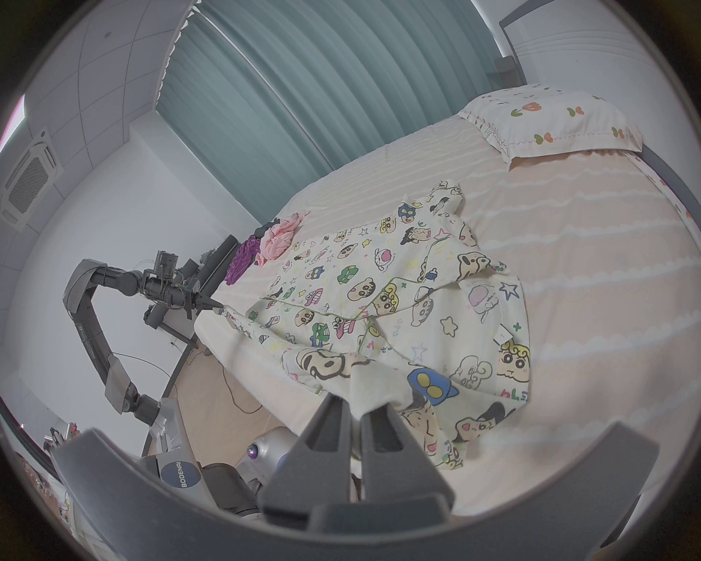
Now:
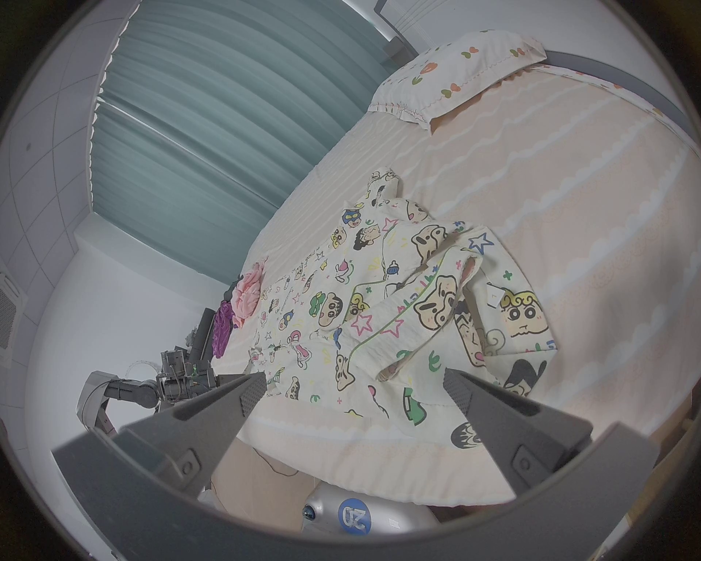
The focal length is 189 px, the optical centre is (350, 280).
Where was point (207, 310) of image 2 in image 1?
[231, 237]
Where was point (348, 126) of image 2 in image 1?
[432, 119]
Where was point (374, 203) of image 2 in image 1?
[432, 209]
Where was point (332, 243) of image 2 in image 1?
[379, 227]
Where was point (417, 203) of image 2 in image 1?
[471, 229]
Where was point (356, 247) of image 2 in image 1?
[402, 242]
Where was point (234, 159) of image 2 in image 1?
[310, 107]
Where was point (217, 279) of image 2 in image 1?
[250, 213]
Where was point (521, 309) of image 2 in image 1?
[514, 357]
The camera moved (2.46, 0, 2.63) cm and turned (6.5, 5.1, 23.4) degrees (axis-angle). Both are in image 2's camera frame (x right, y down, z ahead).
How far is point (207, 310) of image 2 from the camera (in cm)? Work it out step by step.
Match in image 1: (231, 237)
Lens distortion: too large to triangulate
Depth by eye ~ 225.5 cm
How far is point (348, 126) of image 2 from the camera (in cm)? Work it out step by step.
Match in image 1: (432, 119)
Lens distortion: too large to triangulate
Depth by eye ~ 119.1 cm
